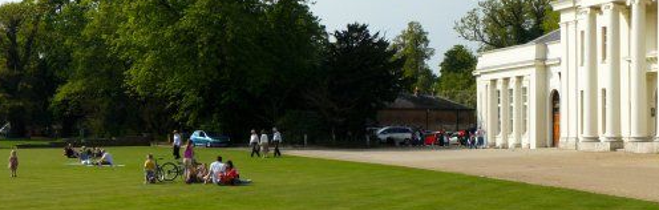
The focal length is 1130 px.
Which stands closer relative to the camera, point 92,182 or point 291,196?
point 291,196

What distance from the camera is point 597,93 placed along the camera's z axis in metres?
57.9

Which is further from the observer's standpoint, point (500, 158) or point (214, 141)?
point (214, 141)

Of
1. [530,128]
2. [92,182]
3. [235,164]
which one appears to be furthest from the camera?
[530,128]

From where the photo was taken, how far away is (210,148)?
66621 mm

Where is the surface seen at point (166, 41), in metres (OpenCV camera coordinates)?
(-10.27, -3.98, 71.29)

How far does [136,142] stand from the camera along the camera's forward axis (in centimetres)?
7869

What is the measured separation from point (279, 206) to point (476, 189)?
7.43m

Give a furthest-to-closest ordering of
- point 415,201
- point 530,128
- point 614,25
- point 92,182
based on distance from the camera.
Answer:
1. point 530,128
2. point 614,25
3. point 92,182
4. point 415,201

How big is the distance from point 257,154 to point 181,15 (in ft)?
72.8

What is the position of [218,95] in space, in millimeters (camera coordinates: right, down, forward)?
(-7117, -644, 72635)

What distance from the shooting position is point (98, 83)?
79.5 meters

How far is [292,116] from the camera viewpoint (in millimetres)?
70736

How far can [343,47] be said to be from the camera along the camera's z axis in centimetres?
7168

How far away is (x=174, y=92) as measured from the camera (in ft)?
240

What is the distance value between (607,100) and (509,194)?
30501 mm

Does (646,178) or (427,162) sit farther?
(427,162)

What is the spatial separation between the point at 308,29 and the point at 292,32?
168 cm

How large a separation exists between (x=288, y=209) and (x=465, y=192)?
679 centimetres

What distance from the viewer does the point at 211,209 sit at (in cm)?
2203

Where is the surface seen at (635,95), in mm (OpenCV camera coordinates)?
(14297, -473, 53181)

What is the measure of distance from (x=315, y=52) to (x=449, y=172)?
39.2 meters

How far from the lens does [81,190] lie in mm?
27620
